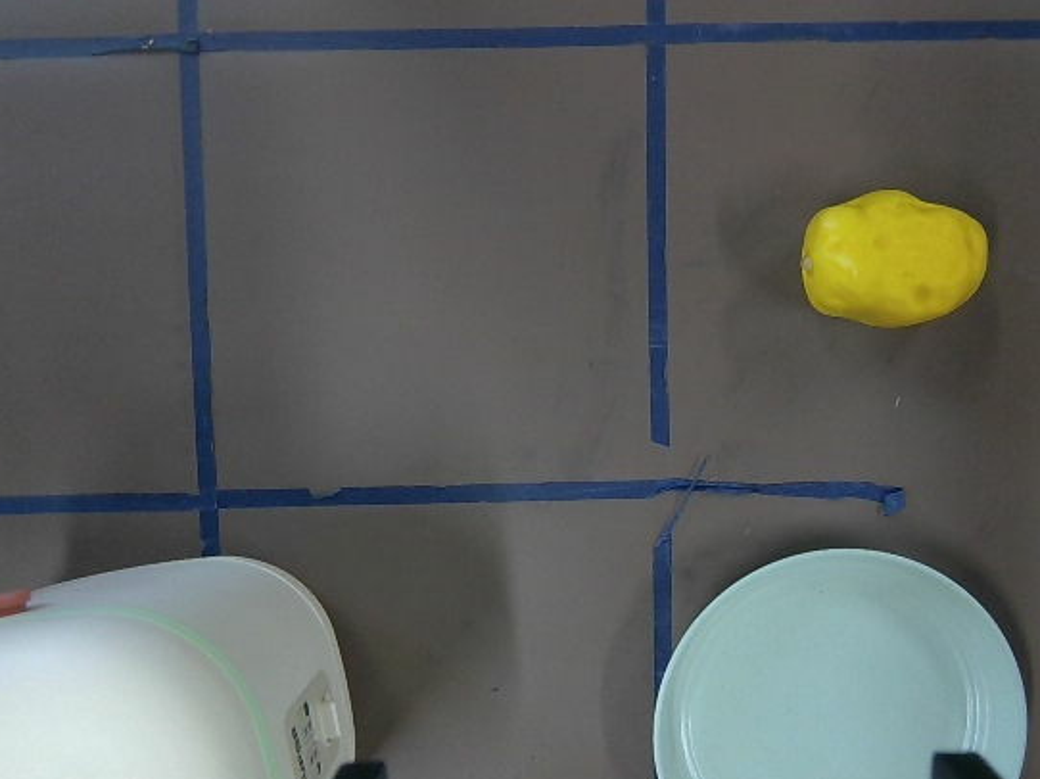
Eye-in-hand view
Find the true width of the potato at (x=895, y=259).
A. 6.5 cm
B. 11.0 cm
A.
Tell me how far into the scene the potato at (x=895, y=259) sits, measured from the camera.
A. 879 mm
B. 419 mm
B.
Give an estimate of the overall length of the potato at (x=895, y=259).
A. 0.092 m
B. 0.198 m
A.
